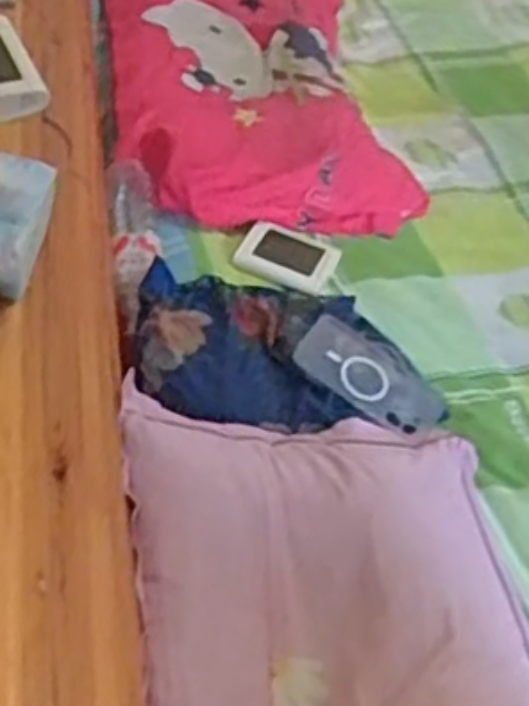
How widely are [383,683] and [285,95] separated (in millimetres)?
854

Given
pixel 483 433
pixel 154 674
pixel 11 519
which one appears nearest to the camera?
pixel 11 519

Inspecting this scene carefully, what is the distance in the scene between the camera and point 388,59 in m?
1.713

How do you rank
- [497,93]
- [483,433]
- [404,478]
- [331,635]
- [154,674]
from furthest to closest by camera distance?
[497,93], [483,433], [404,478], [331,635], [154,674]

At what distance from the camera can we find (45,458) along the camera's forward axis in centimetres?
69.5

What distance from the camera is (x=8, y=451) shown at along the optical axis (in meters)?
0.631

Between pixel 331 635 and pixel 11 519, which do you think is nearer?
pixel 11 519

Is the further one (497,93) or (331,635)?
(497,93)

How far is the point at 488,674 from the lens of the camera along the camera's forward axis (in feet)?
3.172

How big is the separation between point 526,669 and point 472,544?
13.4 centimetres

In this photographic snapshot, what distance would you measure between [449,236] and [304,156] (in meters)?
0.215

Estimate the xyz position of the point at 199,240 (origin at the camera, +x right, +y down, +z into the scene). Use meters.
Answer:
(-0.080, -0.137, 1.316)

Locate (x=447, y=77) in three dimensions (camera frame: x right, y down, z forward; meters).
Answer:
(0.275, -0.417, 1.687)

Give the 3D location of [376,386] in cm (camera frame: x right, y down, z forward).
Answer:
(12.1, 3.7, 119.3)

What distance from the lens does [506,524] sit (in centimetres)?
114.2

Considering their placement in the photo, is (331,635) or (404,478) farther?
(404,478)

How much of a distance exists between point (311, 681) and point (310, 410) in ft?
1.015

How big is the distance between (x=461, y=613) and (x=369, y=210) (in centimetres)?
60.4

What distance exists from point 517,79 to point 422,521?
89.1 cm

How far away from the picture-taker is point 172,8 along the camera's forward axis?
59.15 inches

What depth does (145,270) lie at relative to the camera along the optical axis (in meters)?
1.260

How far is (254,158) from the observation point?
4.532 feet

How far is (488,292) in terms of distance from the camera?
1.358 meters
